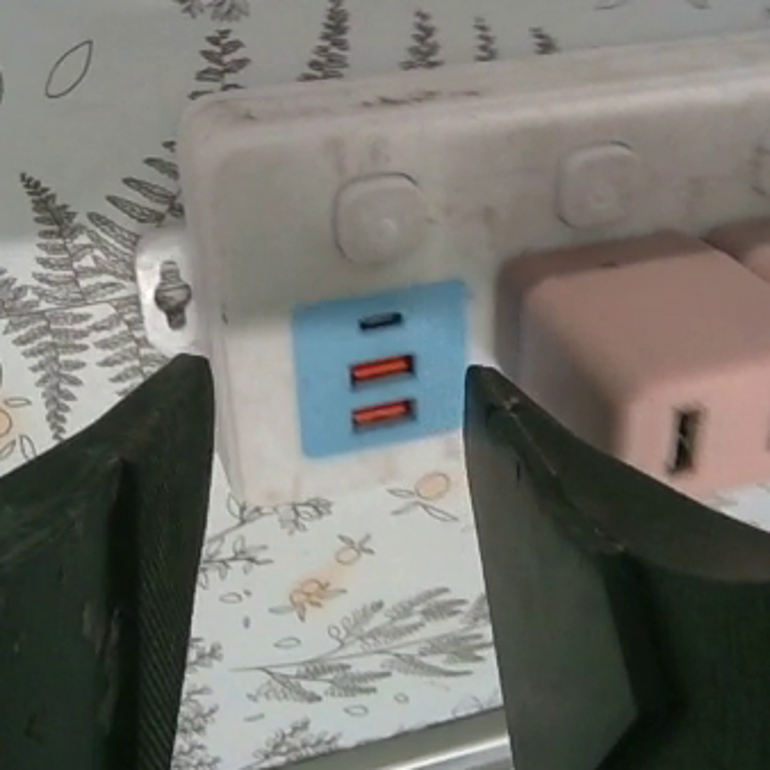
When handing tools across in bottom-to-top image order, which of the white power strip or the small blue USB block at pixel (379, 356) passes over last? the white power strip
Which of the white power strip or the small blue USB block at pixel (379, 356) would a wiper moving downward from the image's top border reach sooner? the white power strip
